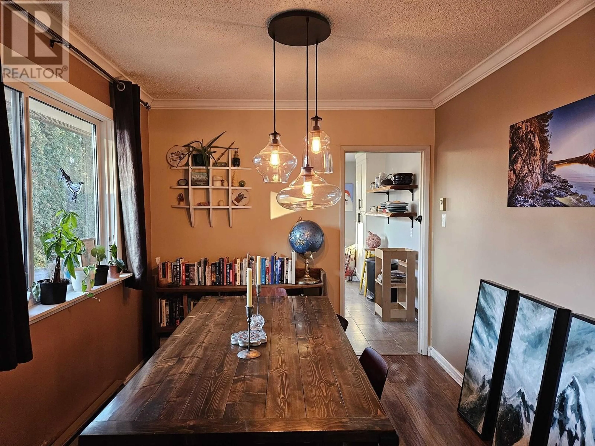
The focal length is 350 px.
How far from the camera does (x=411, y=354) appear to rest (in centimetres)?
347

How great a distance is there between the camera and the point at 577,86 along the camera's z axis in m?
1.74

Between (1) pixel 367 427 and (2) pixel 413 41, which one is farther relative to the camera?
(2) pixel 413 41

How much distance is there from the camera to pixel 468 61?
2.46 metres

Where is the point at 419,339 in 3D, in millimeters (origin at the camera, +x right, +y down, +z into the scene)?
(1235, 1183, 3508)

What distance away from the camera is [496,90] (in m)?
2.42

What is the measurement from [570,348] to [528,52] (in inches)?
66.6

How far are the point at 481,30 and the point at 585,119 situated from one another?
77 centimetres

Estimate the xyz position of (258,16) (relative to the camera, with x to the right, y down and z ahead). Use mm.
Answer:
(-204, -1094, 1832)

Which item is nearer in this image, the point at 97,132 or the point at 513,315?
the point at 513,315

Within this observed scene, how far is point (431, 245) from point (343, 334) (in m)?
1.84

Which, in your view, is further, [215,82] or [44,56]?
[215,82]

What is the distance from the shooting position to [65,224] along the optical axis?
6.05 feet

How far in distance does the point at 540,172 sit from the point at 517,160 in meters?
0.23

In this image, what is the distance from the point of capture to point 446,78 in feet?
9.13

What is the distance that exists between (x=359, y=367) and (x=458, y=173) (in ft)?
6.65

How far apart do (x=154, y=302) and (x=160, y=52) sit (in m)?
2.06

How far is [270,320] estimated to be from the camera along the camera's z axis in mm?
2184

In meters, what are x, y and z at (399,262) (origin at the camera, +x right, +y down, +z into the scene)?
(1.40, 0.54, 4.74)

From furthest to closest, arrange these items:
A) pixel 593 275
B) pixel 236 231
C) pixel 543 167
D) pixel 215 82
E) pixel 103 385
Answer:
1. pixel 236 231
2. pixel 215 82
3. pixel 103 385
4. pixel 543 167
5. pixel 593 275

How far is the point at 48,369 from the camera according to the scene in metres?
1.80

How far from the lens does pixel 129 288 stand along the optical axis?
2.77 meters

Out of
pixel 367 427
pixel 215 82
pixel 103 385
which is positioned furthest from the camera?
pixel 215 82
